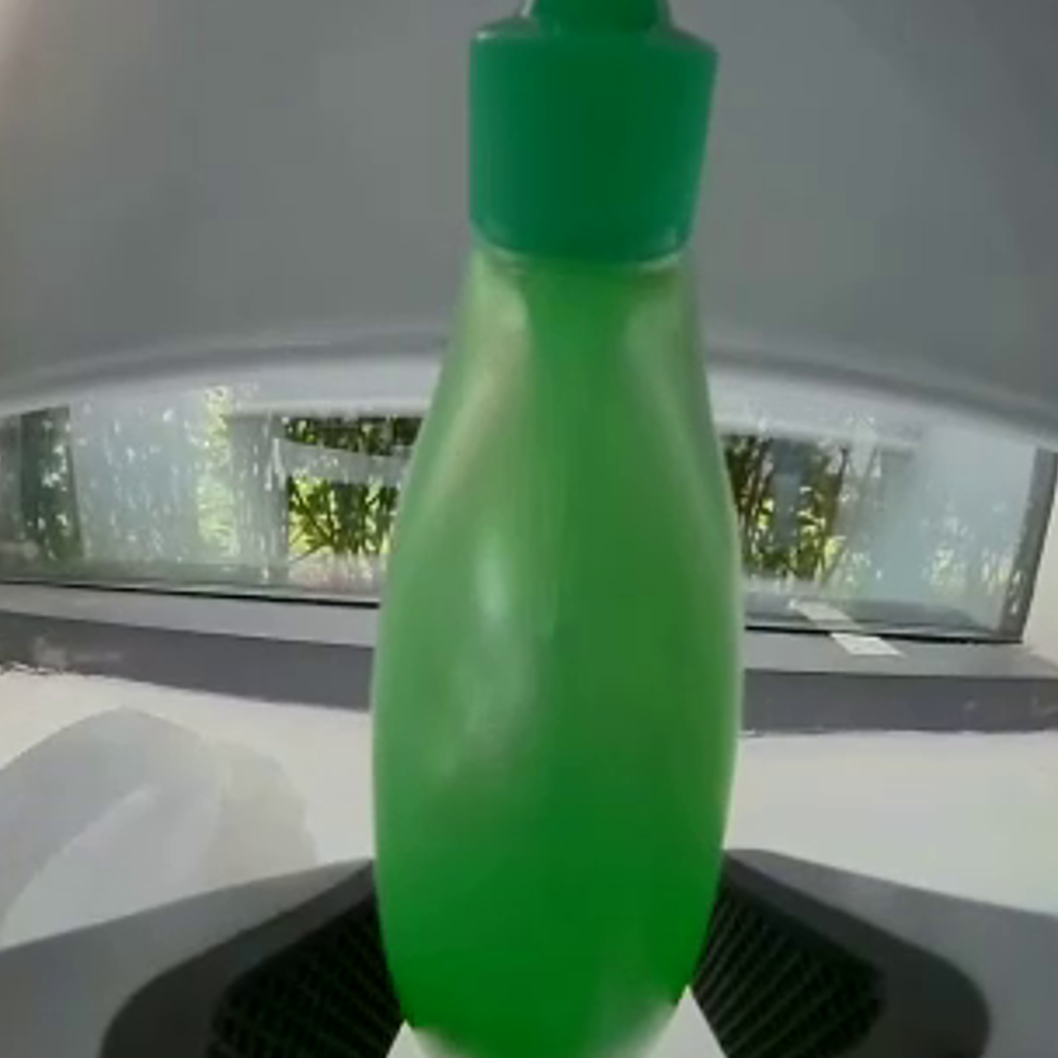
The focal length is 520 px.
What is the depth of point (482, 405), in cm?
7.0
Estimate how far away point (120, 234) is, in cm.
16.2
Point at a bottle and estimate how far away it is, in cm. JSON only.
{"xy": [562, 725], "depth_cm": 6.3}
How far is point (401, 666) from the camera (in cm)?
7.1
